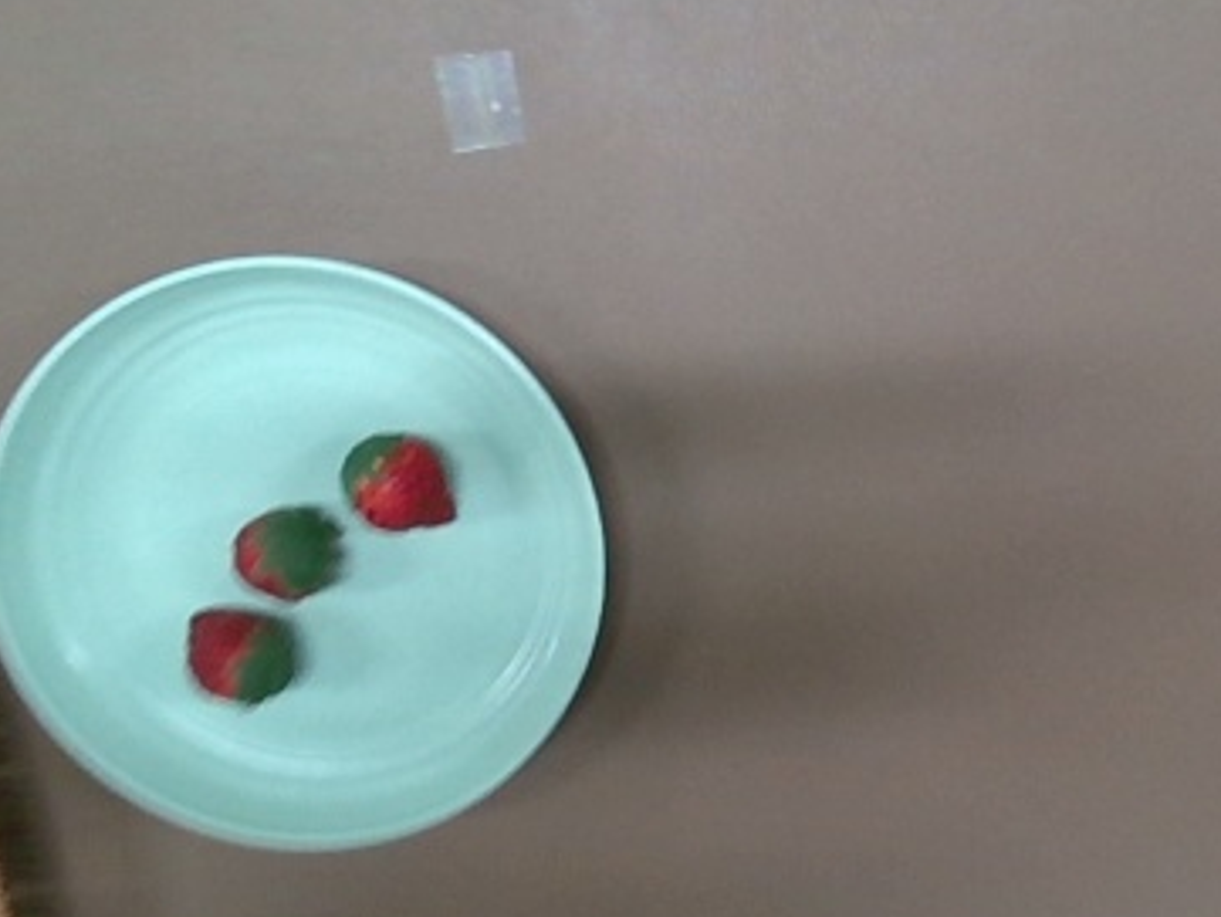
(1) Would a positive result for the width of the mint-green plate at pixel (x=201, y=404) minus the width of the red strawberry at pixel (x=390, y=475) indicate a calculation mistake?
Solution: no
(2) Which word should not go in the gap of 'in real life, the mint-green plate at pixel (x=201, y=404) is ___ than the red strawberry at pixel (x=390, y=475)', smaller or bigger?
Solution: smaller
